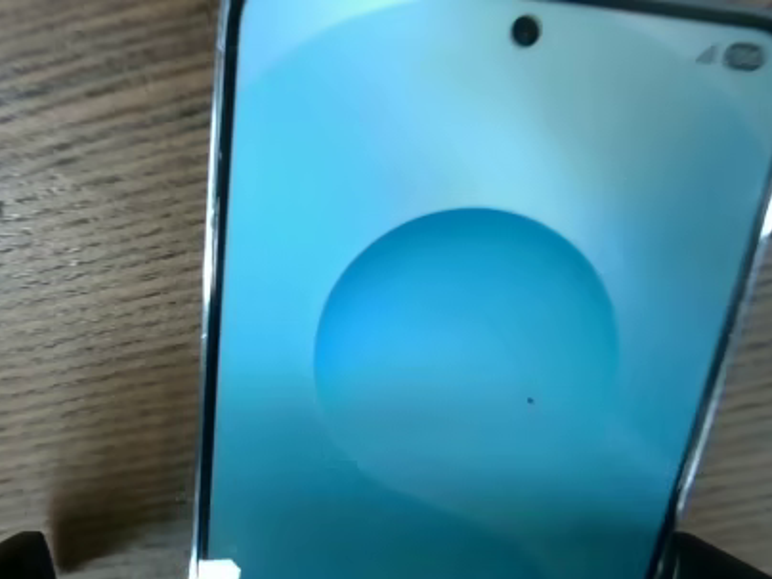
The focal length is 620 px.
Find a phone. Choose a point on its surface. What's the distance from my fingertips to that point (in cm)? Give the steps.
Where the fingertips would meet: at (354, 565), depth ≈ 9.5 cm
Phone: at (501, 163), depth ≈ 7.7 cm
Ahead = object depth − fingertip depth = 7.7 − 9.5 = -1.8 cm
Right of the fingertips ≈ 1.9 cm
Down from the fingertips ≈ -5.6 cm
Straight-line distance = √(ahead² + right² + down²) = √((-1.8)² + 1.9² + (-5.6)²) = 6.2 cm
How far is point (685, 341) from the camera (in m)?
0.09
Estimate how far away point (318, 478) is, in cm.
9.0
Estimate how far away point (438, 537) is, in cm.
9.3
